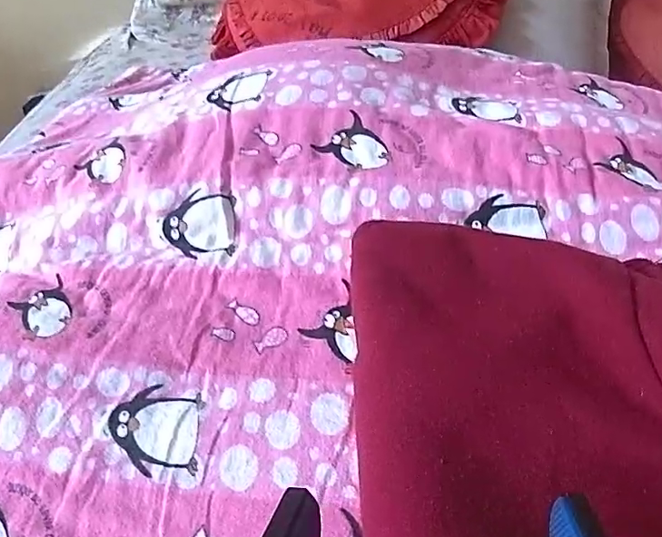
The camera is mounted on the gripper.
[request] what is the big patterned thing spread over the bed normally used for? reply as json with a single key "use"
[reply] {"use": "covering a bed and keeping someone warm"}
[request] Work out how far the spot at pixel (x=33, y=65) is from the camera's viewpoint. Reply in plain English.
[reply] From the lens, the spot at pixel (x=33, y=65) is about 1315 mm away.
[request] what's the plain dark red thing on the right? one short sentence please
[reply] it's a piece of dark red fabric that looks like a folded garment.
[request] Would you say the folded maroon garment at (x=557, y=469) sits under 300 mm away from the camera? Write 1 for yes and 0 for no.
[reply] 1
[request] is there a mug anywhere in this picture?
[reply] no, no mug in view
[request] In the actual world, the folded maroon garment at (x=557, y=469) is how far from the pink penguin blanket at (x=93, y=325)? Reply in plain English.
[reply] The real-world distance between the folded maroon garment at (x=557, y=469) and the pink penguin blanket at (x=93, y=325) is approximately 262 mm.
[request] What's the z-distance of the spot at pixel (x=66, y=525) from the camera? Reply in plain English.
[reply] The distance from the camera to the spot at pixel (x=66, y=525) is 226 mm.
